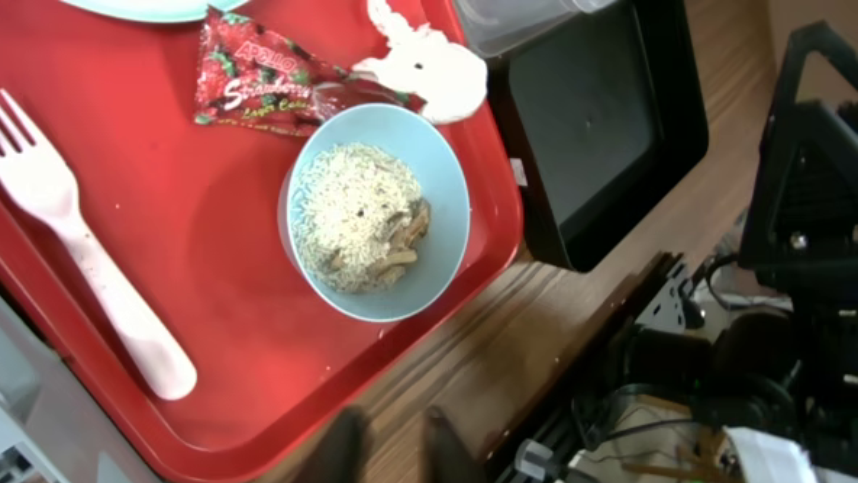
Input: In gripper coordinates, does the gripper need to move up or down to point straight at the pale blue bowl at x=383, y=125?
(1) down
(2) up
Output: 2
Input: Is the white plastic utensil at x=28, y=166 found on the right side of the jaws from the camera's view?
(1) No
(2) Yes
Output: 1
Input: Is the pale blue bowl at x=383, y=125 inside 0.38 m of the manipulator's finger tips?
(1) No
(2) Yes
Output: 2
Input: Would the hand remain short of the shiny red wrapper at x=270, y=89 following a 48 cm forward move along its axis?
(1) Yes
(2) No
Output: 2
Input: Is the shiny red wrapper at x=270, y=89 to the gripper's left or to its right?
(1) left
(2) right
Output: 1
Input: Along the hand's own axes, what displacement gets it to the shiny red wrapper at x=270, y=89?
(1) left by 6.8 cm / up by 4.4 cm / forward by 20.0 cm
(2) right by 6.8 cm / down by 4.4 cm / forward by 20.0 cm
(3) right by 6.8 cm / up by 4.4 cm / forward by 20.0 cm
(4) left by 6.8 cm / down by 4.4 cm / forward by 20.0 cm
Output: 1
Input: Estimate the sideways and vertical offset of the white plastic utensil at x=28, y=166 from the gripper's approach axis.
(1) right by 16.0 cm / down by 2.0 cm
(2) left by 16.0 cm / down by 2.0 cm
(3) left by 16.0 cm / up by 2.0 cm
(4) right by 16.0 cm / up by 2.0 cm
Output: 3
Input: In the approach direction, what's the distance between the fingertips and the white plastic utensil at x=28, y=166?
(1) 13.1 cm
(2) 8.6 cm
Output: 1
